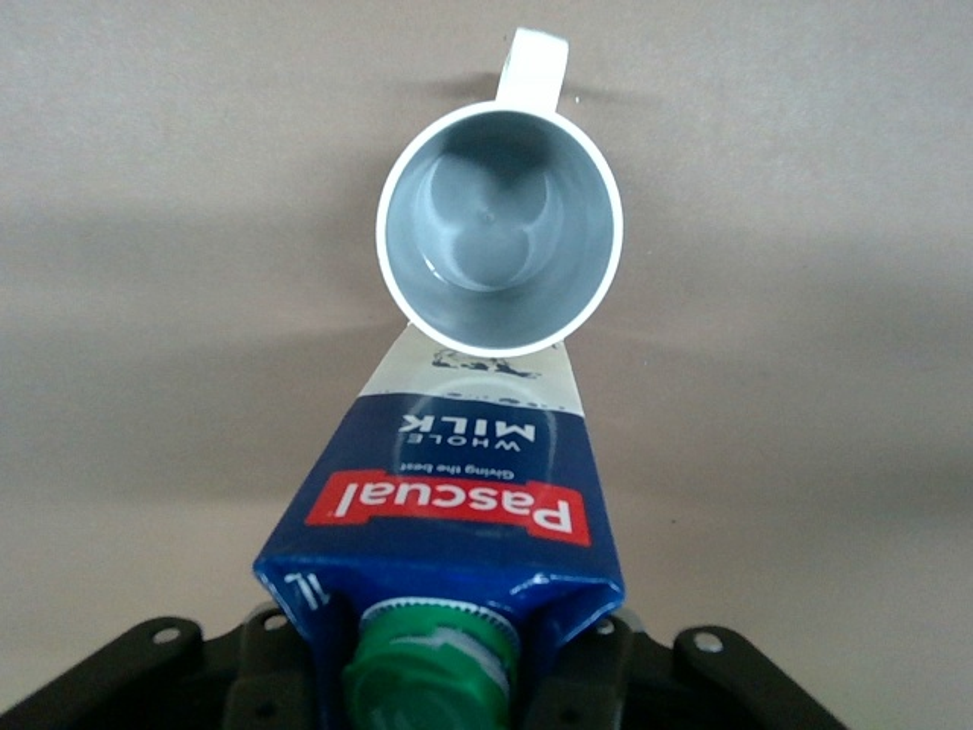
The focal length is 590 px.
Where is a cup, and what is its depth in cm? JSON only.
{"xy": [497, 228], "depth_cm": 27.8}
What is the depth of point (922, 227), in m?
0.288
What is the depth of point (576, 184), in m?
0.228
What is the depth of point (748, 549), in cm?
34.6
